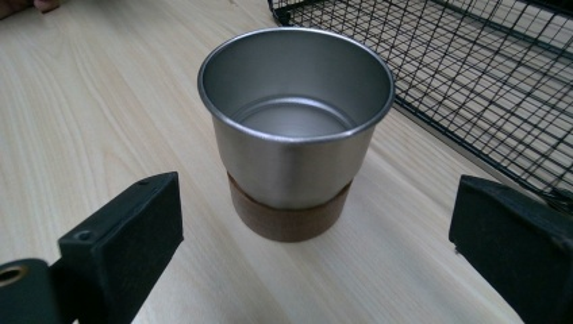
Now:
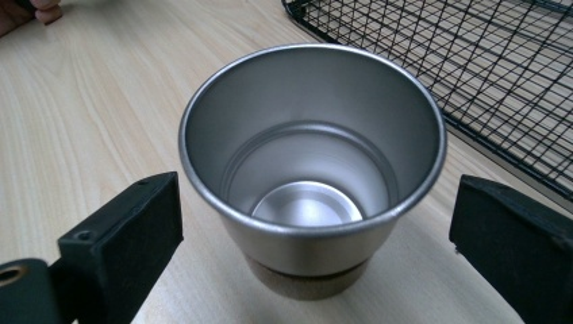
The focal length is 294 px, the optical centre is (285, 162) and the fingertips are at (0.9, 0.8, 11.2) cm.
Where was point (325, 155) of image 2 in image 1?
[303, 125]
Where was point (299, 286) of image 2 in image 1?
[283, 221]
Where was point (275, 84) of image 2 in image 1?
[268, 59]
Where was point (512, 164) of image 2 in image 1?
[474, 153]
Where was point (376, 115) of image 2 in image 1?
[347, 86]
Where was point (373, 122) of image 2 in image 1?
[343, 90]
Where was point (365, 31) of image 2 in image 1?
[341, 33]
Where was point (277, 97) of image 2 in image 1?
[270, 71]
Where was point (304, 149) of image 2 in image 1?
[290, 120]
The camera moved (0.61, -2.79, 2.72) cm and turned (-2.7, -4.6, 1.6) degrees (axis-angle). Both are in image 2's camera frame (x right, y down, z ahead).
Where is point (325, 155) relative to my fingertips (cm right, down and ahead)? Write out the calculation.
Same point in image 1: (303, 125)
Lens distortion: small
Without the rotation = (303, 125) rotated by (2.7, 4.6, -1.6) degrees = (326, 110)
Parallax in y = 110 - 155 = -45 px
Pixels from centre = 110 - 162 = -52 px
Depth = (focal length · move down - pixels from centre · move ahead) / parallax = (294 · (-2.79) - (-52) · 2.72) / (-45) = (-820.26 - (-141.44)) / (-45) = -678.82 / (-45) = 15.1 cm
Right of the camera = (x - centre x) · depth / focal length = (325 - 285) · 15.1 / 294 = 2.1 cm
Down from the camera = (y - centre y) · depth / focal length = (155 - 162) · 15.1 / 294 = -0.4 cm
Offset = (right, down, depth) - fingertips = (2.1, -0.4, 15.1) - (0.9, 0.8, 11.2) = (1.2, -1.2, 3.9) cm
Between the fingers? no
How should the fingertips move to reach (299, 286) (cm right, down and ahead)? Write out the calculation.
Same point in image 1: (283, 221)
Lens distortion: small
Without the rotation = (283, 221) rotated by (2.7, 4.6, -1.6) degrees = (308, 207)
Parallax in y = 207 - 286 = -79 px
Pixels from centre = 207 - 162 = 45 px
Depth = (focal length · move down - pixels from centre · move ahead) / parallax = (294 · (-2.79) - 45 · 2.72) / (-79) = (-820.26 - 122.4) / (-79) = -942.66 / (-79) = 11.9 cm
Right of the camera = (x - centre x) · depth / focal length = (299 - 285) · 11.9 / 294 = 0.6 cm
Down from the camera = (y - centre y) · depth / focal length = (286 - 162) · 11.9 / 294 = 5.0 cm
Offset = (right, down, depth) - fingertips = (0.6, 5.0, 11.9) - (0.9, 0.8, 11.2) = (-0.3, 4.2, 0.7) cm
Between the fingers? no
